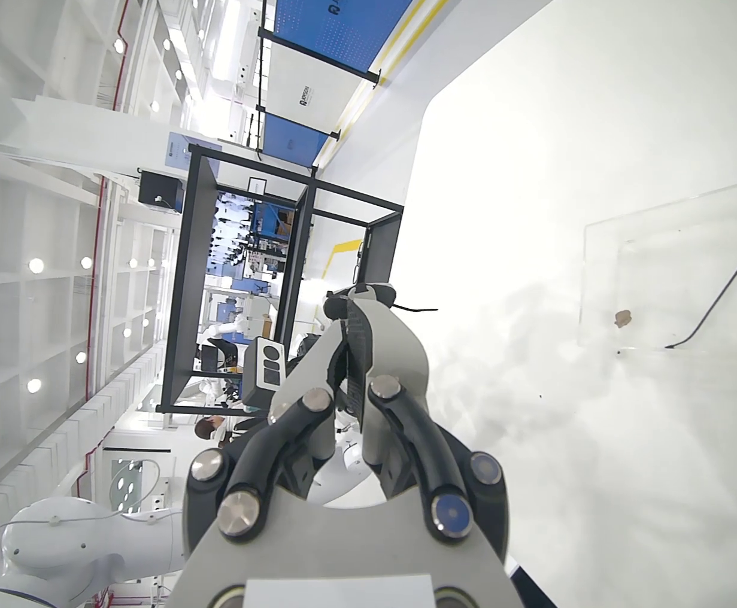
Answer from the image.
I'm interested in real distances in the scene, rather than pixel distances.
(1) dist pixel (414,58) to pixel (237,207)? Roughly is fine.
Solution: 2.8 metres
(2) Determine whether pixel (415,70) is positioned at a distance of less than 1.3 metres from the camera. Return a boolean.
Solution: False
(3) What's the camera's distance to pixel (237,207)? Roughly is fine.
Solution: 3.9 metres
